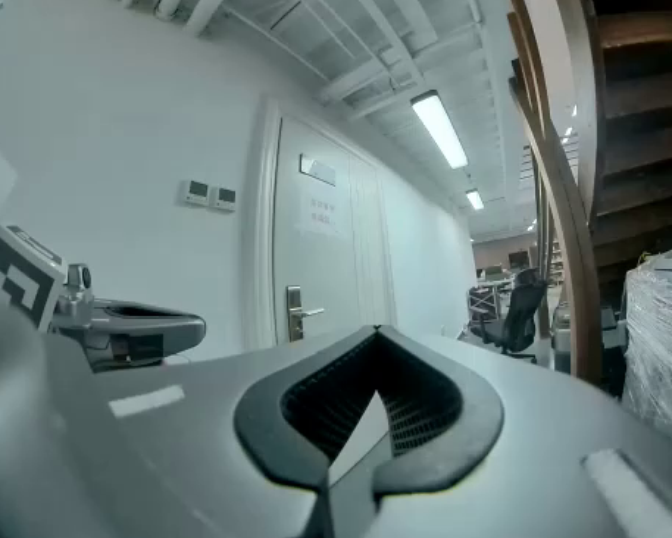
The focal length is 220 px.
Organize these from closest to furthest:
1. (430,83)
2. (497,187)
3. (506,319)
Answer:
(430,83) < (506,319) < (497,187)

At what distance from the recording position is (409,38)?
70.7 centimetres

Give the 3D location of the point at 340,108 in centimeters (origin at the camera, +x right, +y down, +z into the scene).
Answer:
(-1.0, -116.9, 137.2)

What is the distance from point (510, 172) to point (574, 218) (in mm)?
2115

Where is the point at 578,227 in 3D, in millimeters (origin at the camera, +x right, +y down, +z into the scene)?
(1193, -151, 695)

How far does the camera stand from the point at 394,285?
1.69m

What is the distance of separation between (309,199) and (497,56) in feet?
4.61

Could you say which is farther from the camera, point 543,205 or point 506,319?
point 506,319

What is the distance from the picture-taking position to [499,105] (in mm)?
1088

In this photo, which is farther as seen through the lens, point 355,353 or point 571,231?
point 571,231

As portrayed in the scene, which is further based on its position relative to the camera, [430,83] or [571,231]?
[430,83]

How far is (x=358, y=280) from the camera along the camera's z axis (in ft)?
4.46

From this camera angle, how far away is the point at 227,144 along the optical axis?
0.80 metres

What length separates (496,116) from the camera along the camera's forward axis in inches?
56.25

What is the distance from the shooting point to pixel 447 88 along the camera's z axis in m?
1.22

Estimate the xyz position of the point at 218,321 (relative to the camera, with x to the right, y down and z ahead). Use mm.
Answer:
(-413, 190, 773)

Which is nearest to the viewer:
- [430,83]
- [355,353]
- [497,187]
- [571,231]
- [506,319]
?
[355,353]

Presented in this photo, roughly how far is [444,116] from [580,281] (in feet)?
4.37

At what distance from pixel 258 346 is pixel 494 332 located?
2003 millimetres

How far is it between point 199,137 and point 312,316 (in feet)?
2.95

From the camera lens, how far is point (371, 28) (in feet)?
2.63

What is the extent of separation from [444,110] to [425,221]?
1.43 metres

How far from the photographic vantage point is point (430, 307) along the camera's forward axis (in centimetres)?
219.0
